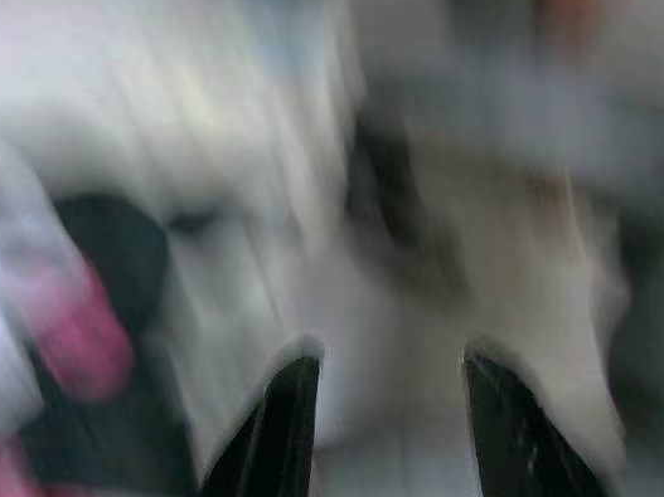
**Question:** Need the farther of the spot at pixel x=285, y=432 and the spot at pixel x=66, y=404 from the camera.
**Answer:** The spot at pixel x=66, y=404.

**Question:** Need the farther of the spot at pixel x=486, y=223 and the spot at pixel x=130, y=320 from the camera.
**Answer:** The spot at pixel x=486, y=223.

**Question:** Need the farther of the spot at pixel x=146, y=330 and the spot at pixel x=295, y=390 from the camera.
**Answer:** The spot at pixel x=146, y=330.

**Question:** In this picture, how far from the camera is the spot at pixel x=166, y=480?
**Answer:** 20.2 cm.

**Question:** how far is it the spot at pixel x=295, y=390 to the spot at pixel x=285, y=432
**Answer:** 1.1 cm.

